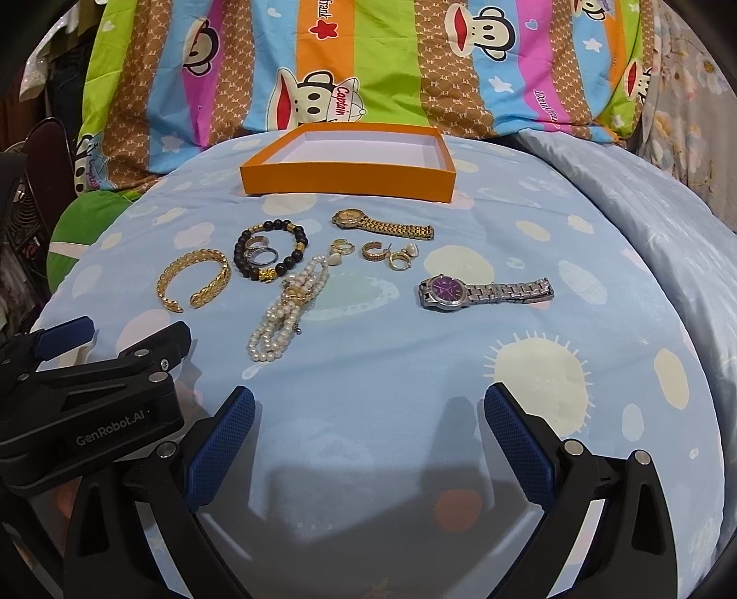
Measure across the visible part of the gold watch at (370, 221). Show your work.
True size ~ 7.9 cm
Opposite edges: (333, 216), (433, 230)
Size in pixels = sqrt((433 - 333)**2 + (230 - 216)**2) = 101 px
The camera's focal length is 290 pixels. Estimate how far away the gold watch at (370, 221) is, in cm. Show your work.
Distance from the camera = focal length * true size / size in pixels = 290 * 7.9 / 101 = 22.7 cm
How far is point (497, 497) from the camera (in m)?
0.092
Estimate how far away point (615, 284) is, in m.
0.180
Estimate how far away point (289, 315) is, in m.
0.150
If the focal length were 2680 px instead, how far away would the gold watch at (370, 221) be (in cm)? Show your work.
Distance from the camera = focal length * true size / size in pixels = 2680 * 7.9 / 101 = 209.6 cm
